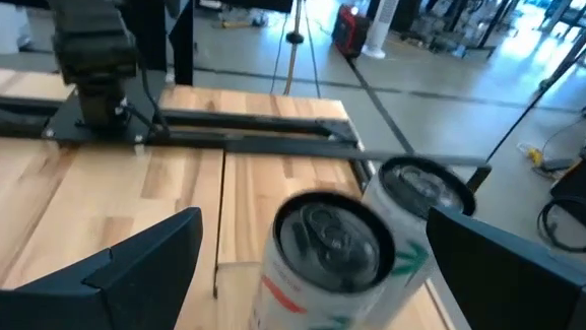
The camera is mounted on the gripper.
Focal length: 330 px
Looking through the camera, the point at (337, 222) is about 15.1 cm away.
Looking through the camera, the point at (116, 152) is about 44.2 cm away.
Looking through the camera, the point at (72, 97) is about 47.2 cm away.
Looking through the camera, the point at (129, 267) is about 6.6 cm away.
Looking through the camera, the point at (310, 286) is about 12.5 cm away.
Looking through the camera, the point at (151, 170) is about 43.0 cm away.
